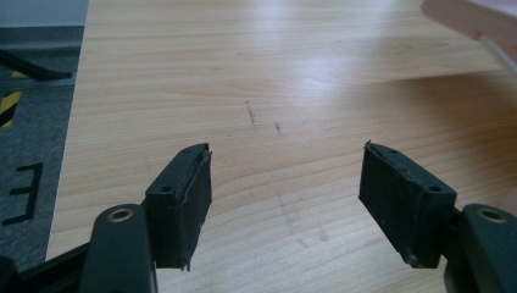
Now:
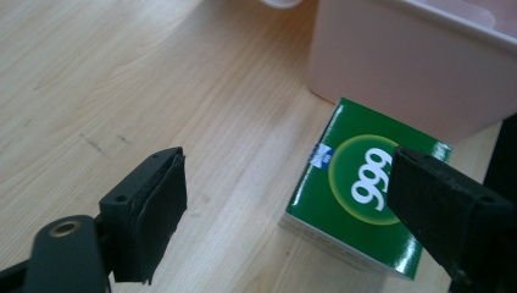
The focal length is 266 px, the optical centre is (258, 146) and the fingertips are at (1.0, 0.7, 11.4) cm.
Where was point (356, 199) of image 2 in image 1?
out of view
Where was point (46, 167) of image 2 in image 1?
[203, 105]
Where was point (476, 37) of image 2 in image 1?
out of view
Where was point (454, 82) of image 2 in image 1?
out of view
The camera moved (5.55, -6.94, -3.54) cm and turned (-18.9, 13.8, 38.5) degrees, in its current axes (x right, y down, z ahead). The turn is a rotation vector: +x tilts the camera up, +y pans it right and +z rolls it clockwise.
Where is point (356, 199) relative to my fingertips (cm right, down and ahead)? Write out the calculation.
Match in image 1: out of view, so can't triangulate
Estimated depth ≈ 15.1 cm
Right of the camera = (x - centre x) · depth / focal length = (356 - 258) · 15.1 / 266 = 5.6 cm
Down from the camera = (y - centre y) · depth / focal length = (199 - 146) · 15.1 / 266 = 3.0 cm
Offset = (right, down, depth) - fingertips = (5.6, 3.0, 15.1) - (1.0, 0.7, 11.4) = (4.6, 2.3, 3.7) cm
Between the fingers? no
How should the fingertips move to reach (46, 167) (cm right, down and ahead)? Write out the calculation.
Match in image 1: (203, 105)
Lens distortion: small
Without the rotation = (203, 105) rotated by (18.9, -13.8, -38.5) degrees = (79, 83)
Shift in y = 83 - 167 = -84 px
Pixels from centre = 83 - 146 = -63 px
Depth = (focal length · move down - pixels from centre · move ahead) / shift = (266 · (-6.94) - (-63) · (-3.54)) / (-84) = (-1846.04 - 223.02) / (-84) = -2069.06 / (-84) = 24.6 cm
Right of the camera ≈ -19.9 cm
Down from the camera ≈ 2.0 cm
Offset = (right, down, depth) - fingertips = (-19.9, 2.0, 24.6) - (1.0, 0.7, 11.4) = (-20.9, 1.3, 13.2) cm
Between the fingers? no
